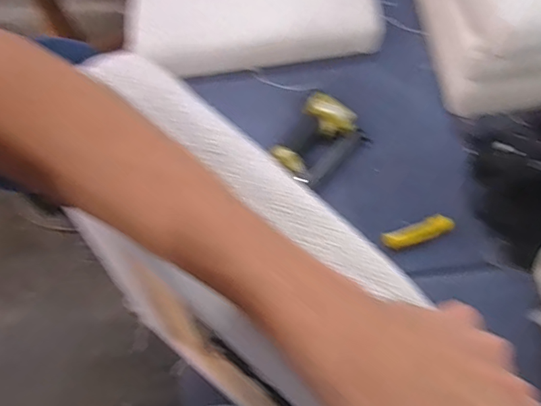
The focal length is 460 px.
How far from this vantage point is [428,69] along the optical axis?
3.182 ft

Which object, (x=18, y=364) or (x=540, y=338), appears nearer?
(x=540, y=338)

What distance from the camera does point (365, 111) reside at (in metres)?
0.906

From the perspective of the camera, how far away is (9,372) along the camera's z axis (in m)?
1.675

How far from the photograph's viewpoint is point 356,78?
3.123 ft

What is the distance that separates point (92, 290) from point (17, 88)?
5.438 ft

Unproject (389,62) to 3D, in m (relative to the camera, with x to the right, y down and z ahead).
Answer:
(0.261, -0.308, 0.970)

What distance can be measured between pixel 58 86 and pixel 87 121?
0.024 m

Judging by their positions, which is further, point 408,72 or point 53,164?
point 408,72

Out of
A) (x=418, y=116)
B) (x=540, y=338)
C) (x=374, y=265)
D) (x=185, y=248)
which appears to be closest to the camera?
(x=185, y=248)

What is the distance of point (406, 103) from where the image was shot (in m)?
0.910

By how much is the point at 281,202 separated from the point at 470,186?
620 millimetres

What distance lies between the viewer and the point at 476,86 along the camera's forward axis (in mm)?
807

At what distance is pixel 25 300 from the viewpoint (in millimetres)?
1712

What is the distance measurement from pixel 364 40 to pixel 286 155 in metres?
0.361

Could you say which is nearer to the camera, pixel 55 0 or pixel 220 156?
pixel 220 156

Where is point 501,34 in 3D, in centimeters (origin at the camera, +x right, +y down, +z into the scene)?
(38.4, -28.0, 71.7)

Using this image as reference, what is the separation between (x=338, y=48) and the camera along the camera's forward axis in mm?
987

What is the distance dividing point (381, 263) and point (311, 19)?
0.868m

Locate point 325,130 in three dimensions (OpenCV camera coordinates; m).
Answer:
(0.109, -0.141, 0.876)

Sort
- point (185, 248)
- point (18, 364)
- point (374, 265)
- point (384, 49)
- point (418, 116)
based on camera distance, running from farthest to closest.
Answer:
point (18, 364)
point (384, 49)
point (418, 116)
point (374, 265)
point (185, 248)

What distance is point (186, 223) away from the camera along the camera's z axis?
20.8 centimetres

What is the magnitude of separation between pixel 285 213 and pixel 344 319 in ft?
0.280
